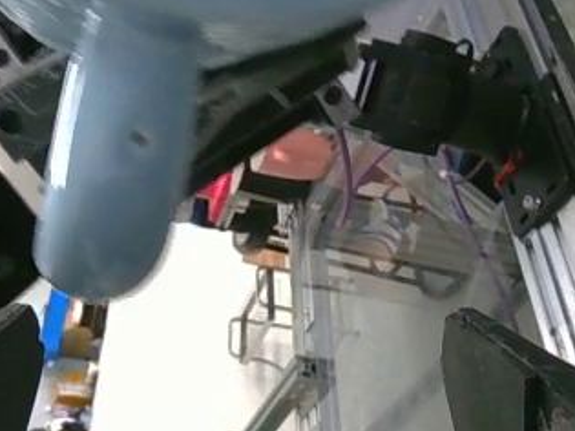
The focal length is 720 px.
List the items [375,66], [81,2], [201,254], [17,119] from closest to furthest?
[81,2], [17,119], [375,66], [201,254]

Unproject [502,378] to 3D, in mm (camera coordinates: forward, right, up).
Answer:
(115, 34, -26)

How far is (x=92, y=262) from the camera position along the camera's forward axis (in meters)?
0.093

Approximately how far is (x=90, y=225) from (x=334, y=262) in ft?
3.027

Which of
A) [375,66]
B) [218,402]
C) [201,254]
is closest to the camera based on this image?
[375,66]

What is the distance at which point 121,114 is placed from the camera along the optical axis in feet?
0.280

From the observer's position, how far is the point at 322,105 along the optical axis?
0.745 feet

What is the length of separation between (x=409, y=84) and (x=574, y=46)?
139mm

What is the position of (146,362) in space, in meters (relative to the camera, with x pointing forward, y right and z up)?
(2.851, -0.563, -0.588)

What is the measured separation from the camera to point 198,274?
3117mm

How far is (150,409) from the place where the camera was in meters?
2.755

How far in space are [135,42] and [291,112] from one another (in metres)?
0.139

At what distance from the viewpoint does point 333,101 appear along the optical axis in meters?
0.230

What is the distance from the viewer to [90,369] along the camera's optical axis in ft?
9.872

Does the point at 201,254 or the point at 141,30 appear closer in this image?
the point at 141,30

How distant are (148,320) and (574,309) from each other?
259.0 cm

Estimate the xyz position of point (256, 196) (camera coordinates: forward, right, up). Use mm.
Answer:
(1109, -48, 29)

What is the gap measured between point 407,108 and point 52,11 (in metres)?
0.467

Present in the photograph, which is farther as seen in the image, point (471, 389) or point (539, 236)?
point (539, 236)

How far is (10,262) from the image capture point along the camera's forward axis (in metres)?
0.232

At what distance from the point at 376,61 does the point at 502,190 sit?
15.8cm

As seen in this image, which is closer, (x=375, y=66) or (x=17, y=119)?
(x=17, y=119)

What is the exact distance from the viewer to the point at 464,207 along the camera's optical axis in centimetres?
67.7
